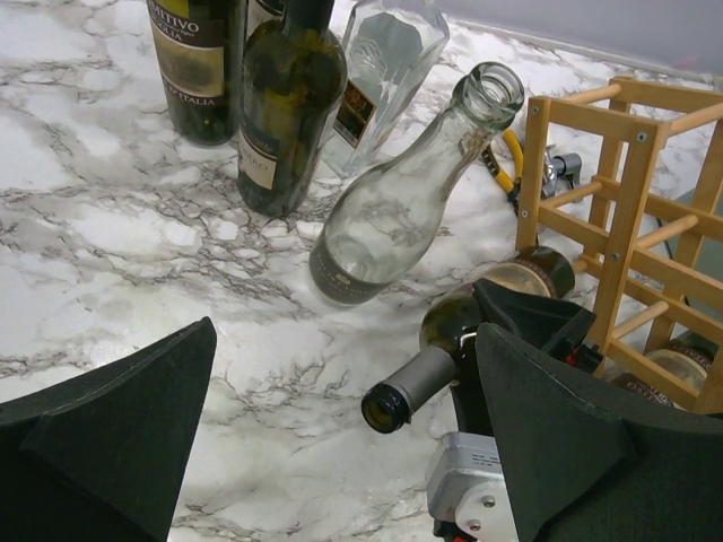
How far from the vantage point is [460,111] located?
0.21m

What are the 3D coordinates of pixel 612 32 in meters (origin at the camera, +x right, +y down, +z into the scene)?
(0.388, -0.383, 0.685)

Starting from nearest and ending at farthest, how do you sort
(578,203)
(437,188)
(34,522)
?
1. (34,522)
2. (437,188)
3. (578,203)

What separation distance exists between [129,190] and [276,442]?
285 mm

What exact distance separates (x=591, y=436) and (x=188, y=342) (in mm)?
104

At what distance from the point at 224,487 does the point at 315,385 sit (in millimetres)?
120

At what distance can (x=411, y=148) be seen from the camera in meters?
0.26

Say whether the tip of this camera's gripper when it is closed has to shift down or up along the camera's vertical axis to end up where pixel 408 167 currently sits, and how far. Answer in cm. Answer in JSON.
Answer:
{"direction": "up", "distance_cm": 8.4}

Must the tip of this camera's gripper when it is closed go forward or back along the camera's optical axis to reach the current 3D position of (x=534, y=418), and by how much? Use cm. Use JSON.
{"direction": "back", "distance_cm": 4.9}

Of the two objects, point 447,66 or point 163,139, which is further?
point 447,66

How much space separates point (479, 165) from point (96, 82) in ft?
1.47

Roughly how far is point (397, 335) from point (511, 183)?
25.1cm

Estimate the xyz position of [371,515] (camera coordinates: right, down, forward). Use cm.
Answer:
(0.6, 22.7, 41.8)

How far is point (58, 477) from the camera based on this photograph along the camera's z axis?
0.241 feet

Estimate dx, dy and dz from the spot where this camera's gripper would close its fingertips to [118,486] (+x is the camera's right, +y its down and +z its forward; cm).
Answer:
(-4.5, 2.5, -5.8)

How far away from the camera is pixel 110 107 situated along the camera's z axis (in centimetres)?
45.3

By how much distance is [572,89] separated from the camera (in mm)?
665

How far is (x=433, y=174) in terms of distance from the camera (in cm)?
25.5

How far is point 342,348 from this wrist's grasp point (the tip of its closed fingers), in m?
0.31

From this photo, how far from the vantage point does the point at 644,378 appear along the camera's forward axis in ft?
1.29

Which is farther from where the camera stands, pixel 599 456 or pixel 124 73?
pixel 124 73

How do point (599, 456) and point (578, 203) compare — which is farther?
point (578, 203)

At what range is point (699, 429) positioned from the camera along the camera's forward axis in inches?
2.26

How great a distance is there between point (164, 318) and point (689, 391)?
462 millimetres

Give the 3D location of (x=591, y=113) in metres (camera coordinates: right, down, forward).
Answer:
(0.185, -0.133, 0.359)

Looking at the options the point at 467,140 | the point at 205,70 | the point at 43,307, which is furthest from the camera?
the point at 43,307

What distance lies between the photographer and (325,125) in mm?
333
